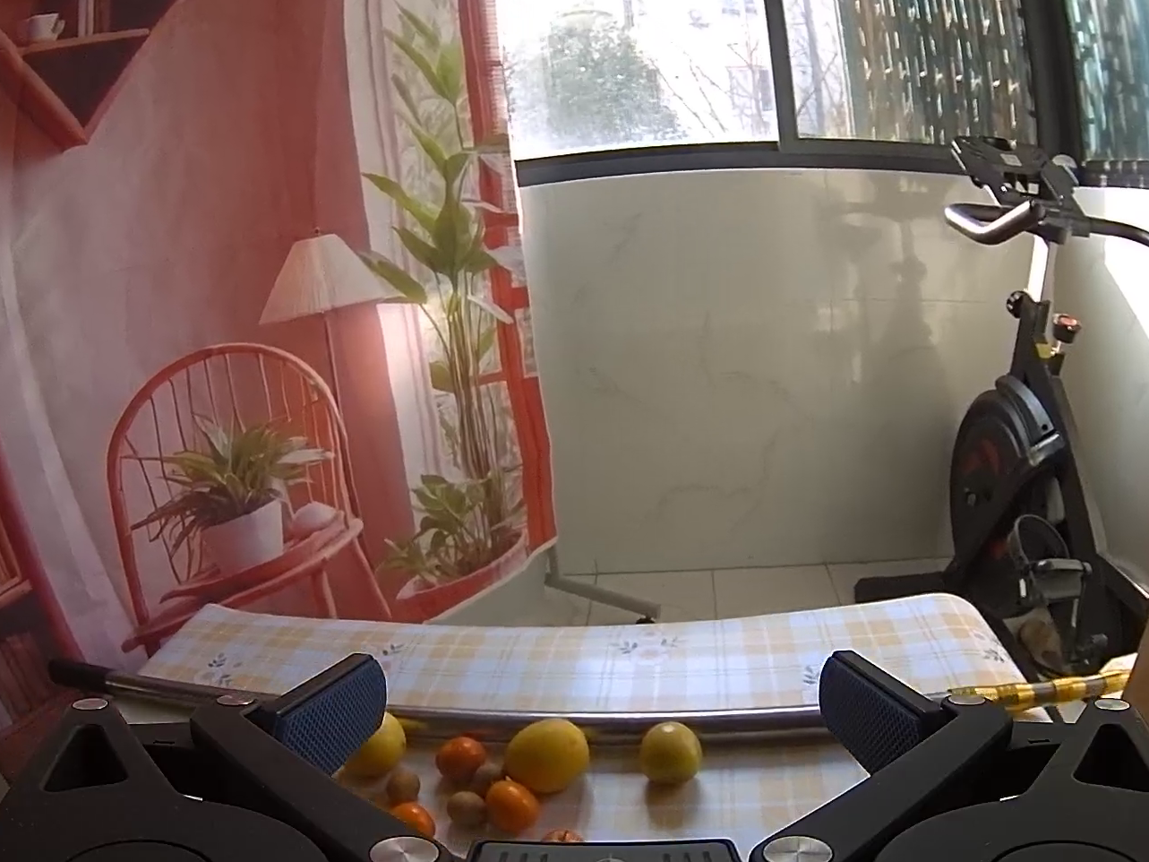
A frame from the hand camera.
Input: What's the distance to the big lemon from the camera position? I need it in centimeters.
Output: That's 46.1 centimeters.
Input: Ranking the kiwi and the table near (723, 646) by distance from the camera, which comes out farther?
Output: The table, by depth.
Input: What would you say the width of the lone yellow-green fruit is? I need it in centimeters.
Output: I'd put it at 4.7 centimeters.
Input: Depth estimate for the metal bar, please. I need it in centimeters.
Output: That's 51.4 centimeters.
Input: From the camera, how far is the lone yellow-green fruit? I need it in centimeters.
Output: The depth is 45.9 centimeters.
